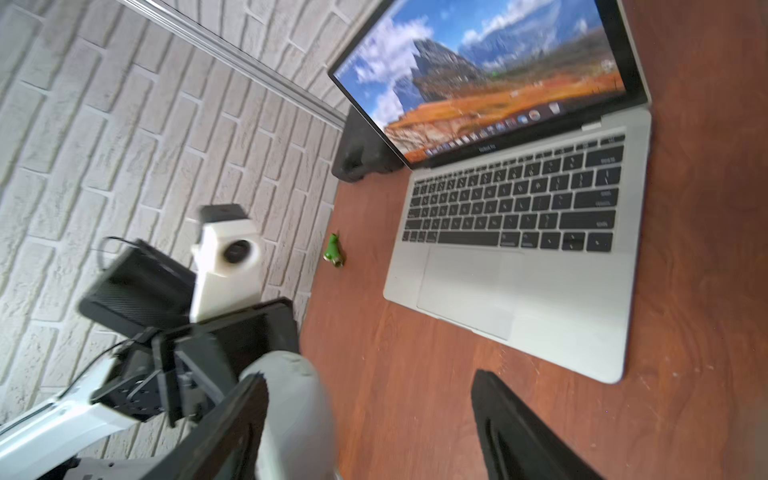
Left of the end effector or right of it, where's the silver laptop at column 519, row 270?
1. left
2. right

2.

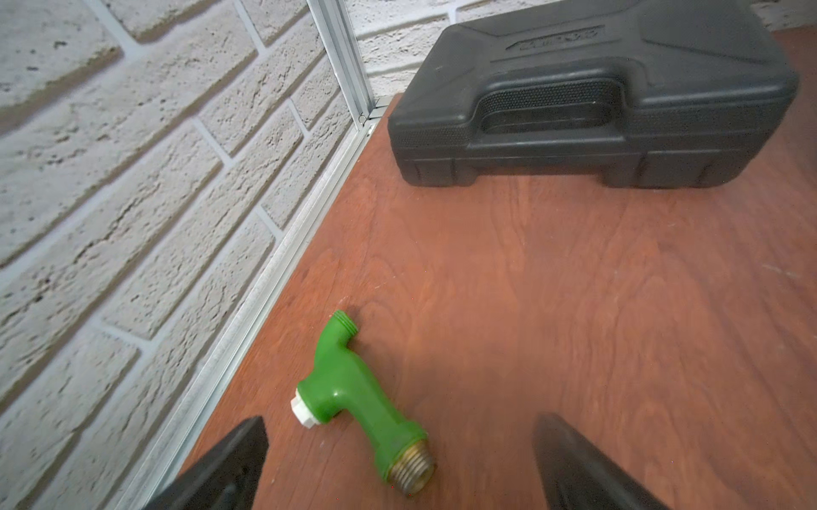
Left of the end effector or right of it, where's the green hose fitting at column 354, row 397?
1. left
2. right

1.

